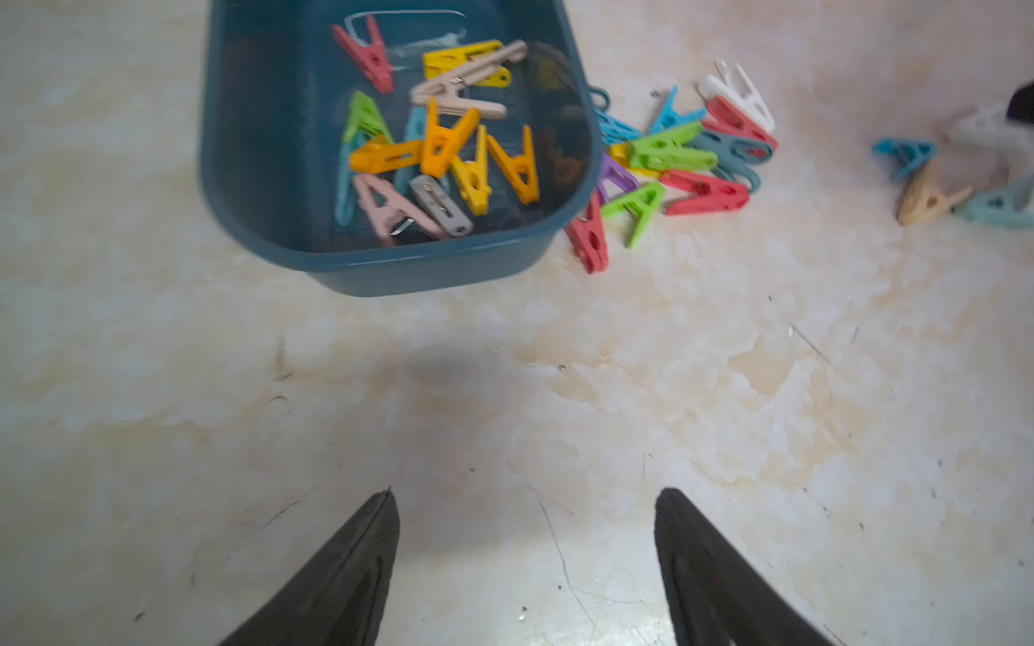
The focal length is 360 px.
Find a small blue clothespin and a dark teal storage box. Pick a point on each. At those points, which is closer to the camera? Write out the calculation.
Small blue clothespin: at (913, 151), depth ≈ 26.6 cm
Dark teal storage box: at (285, 79), depth ≈ 20.8 cm
Comparison: 20.8 < 26.6
Closer to the camera: dark teal storage box
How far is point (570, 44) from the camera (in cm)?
18.0
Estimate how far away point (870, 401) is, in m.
0.21
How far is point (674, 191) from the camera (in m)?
0.24
